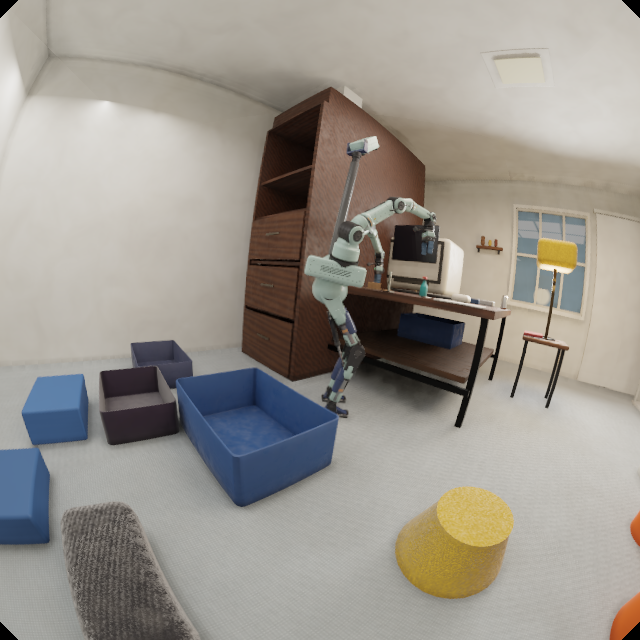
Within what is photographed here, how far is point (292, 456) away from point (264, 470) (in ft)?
0.397

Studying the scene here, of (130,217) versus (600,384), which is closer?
(130,217)

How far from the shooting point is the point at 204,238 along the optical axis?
2142 mm

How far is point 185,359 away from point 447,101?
316.0 cm

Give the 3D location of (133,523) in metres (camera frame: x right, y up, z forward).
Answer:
(-0.477, -0.521, 0.413)

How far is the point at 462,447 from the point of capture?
1.182 m

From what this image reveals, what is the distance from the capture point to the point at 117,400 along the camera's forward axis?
1184mm

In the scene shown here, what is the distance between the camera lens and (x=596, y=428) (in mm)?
1133

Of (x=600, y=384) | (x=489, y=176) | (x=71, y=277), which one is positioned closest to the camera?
(x=71, y=277)

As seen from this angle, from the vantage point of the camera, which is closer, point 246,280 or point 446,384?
point 446,384

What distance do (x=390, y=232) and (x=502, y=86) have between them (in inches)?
72.70

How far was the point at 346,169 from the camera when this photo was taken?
1890 millimetres

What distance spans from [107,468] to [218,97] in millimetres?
2968

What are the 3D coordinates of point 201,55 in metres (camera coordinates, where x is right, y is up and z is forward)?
(-0.992, 2.215, 1.255)

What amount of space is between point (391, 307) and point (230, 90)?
2869 mm

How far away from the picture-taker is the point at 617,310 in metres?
1.805

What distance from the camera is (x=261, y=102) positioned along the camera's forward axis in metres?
2.106

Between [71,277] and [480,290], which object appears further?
[480,290]

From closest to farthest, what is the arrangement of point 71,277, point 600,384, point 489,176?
point 71,277
point 600,384
point 489,176

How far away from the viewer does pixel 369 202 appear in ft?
7.094

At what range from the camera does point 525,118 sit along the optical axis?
1445 millimetres

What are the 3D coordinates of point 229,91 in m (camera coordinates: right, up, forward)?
(-0.905, 2.285, 1.843)

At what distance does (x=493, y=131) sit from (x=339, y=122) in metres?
1.743
